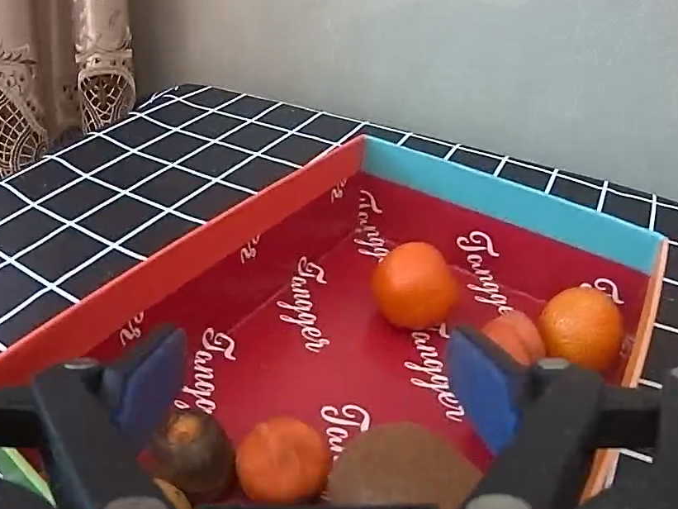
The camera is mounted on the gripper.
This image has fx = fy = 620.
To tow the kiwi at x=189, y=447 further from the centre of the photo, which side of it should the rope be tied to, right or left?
left
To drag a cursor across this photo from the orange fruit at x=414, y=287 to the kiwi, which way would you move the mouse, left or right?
left
